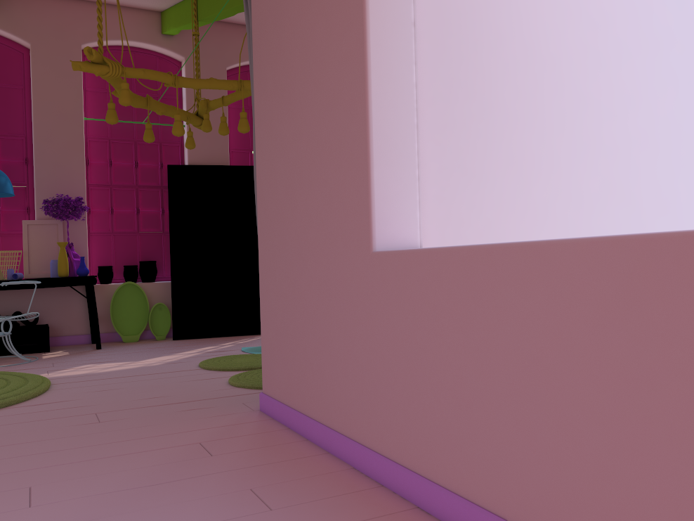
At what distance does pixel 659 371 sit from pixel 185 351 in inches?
227

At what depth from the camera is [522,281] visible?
68.7 inches

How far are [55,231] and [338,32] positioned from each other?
5697 millimetres

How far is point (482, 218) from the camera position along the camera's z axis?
2.87m

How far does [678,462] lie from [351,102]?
1.85m

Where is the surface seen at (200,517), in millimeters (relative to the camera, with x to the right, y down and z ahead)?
(-516, 906, 2188)

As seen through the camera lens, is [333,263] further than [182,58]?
No

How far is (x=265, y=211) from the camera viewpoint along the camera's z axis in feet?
12.0

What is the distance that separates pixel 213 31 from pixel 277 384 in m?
6.16

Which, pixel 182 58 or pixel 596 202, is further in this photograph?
pixel 182 58

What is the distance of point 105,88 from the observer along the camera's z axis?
785 cm

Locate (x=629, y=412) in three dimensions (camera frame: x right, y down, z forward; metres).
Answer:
(0.66, 0.35, 1.44)

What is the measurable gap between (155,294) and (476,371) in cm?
656

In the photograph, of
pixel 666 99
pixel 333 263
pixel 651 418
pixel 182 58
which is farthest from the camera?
pixel 182 58

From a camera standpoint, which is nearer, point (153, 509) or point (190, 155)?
point (153, 509)

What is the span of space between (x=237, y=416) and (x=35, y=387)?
71.7 inches

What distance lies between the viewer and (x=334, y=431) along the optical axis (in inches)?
113

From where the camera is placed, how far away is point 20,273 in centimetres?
673

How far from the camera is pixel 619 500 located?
147 centimetres

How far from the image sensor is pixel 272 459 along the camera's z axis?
2.82 m

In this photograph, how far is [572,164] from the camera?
3.13m

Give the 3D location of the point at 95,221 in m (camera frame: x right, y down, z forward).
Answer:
(-3.12, -0.49, 7.77)

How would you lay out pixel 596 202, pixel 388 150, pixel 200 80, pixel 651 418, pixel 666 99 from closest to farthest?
pixel 651 418, pixel 388 150, pixel 596 202, pixel 666 99, pixel 200 80
